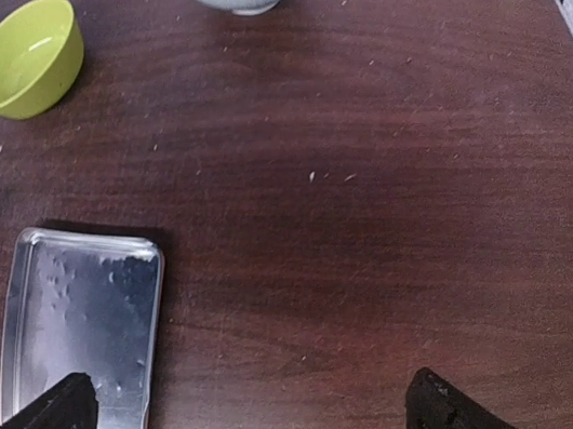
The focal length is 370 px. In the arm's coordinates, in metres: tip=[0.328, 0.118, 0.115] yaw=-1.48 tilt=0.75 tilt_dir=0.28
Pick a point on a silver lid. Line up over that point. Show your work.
Silver lid: at (78, 312)
Spot straight below the gripper: (283, 359)
Gap right in the picture ≈ -0.132 m
Gap up in the picture ≈ 0.024 m
Picture right, in the arm's axes = (cos(yaw), sin(yaw)) = (cos(-1.48), sin(-1.48)) = (0.091, -0.996)
Picture up, in the arm's axes = (-sin(yaw), cos(yaw)) = (0.996, 0.091)
Move = gap right · picture right + gap up · picture up = -0.132 · (0.091, -0.996) + 0.024 · (0.996, 0.091) = (0.012, 0.134) m
Target = tip + move = (0.328, 0.118) + (0.012, 0.134) = (0.340, 0.252) m
Distance to move = √(0.012² + 0.134²) = 0.135 m
Lined up to begin with (within 0.02 m)? 0.135 ≥ 0.02, so no
